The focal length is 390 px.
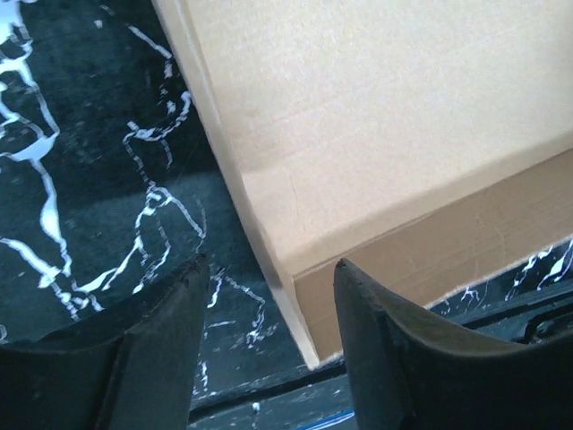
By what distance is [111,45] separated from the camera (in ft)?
0.461

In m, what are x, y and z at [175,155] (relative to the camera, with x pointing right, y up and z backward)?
(-0.050, 0.027, -0.172)

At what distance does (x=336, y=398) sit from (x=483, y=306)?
15.7cm

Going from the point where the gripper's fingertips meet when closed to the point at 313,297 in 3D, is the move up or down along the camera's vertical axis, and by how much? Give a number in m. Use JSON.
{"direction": "down", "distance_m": 0.028}

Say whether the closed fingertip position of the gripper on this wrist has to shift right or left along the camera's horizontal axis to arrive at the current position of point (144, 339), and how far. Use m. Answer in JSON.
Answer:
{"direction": "left", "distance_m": 0.023}

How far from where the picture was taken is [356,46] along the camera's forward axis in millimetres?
173

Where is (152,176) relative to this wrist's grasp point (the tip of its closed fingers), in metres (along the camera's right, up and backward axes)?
(-0.054, 0.036, -0.025)

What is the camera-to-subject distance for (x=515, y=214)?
22.8 centimetres

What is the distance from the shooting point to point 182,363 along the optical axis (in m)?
0.109

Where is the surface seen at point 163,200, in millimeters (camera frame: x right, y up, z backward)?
(-58, 7, -182)

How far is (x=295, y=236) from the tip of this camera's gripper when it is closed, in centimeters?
6.7

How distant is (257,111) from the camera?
0.565ft

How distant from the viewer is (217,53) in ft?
0.506

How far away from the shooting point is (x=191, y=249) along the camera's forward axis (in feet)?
0.665

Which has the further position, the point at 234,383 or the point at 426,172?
the point at 234,383

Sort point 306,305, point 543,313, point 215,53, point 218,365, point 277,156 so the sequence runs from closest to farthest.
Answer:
point 215,53 < point 277,156 < point 306,305 < point 218,365 < point 543,313

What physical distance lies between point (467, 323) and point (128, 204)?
319 mm

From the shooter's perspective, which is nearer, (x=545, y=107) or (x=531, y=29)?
(x=531, y=29)

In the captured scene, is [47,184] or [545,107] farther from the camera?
[545,107]

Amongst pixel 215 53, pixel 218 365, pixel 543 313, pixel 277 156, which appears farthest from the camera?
pixel 543 313

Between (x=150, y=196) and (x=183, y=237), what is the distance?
0.030 meters

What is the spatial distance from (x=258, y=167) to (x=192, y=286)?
8.0 centimetres

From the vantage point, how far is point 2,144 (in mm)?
145

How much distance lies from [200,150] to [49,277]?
0.316 ft

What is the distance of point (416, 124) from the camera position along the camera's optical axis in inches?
8.13

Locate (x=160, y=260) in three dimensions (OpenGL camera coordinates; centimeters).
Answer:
(-6.6, -2.4, -20.0)

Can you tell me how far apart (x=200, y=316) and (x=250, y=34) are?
0.111m
